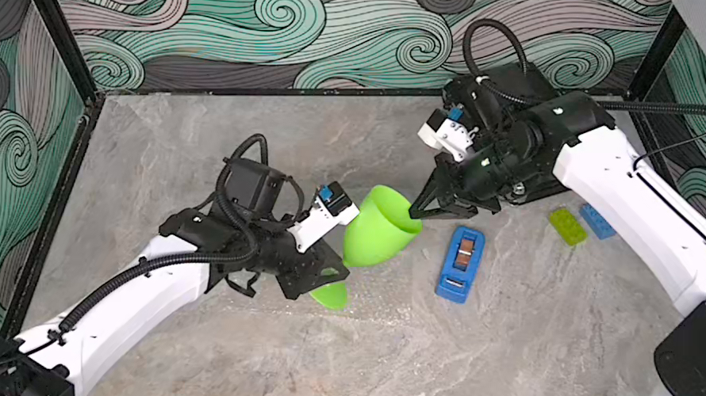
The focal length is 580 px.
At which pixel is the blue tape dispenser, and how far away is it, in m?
(462, 260), 0.939 m
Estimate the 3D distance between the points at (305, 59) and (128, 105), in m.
0.387
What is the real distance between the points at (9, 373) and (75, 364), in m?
0.065
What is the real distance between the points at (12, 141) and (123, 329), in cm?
65.8
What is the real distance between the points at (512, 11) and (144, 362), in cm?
90.7
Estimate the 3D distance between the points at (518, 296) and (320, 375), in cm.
34.6
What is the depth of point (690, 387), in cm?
48.7
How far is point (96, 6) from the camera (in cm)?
111.7
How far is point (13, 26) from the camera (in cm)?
100.4
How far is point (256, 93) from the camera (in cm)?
125.2
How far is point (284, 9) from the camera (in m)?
1.133
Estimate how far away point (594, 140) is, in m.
0.559
